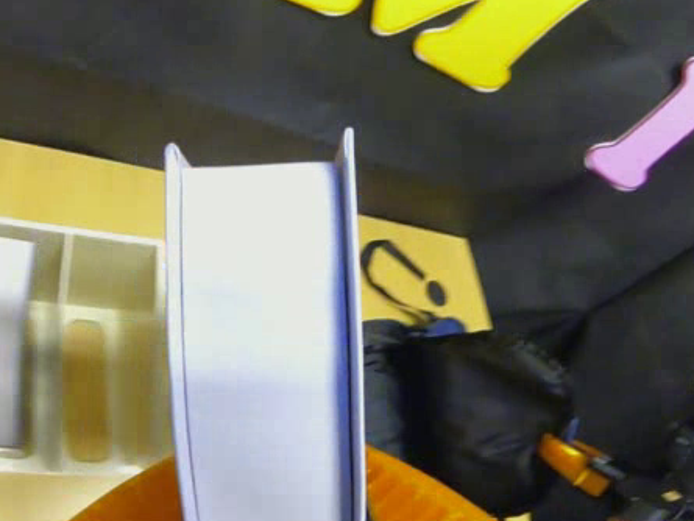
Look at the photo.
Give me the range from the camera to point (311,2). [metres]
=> 0.437 metres.
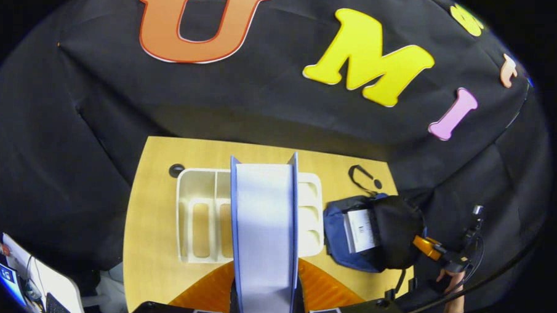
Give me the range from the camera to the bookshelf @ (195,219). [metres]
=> 0.476 metres.
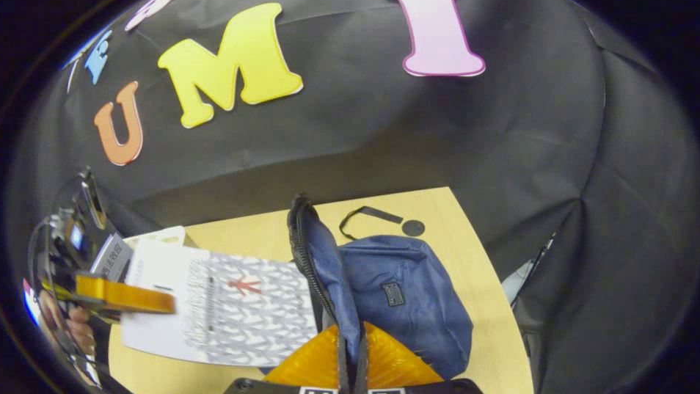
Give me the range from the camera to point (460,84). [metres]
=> 0.446 metres.
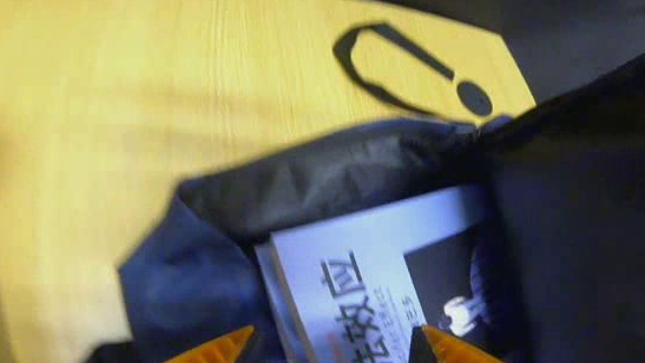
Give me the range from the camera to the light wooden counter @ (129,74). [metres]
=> 0.272 metres.
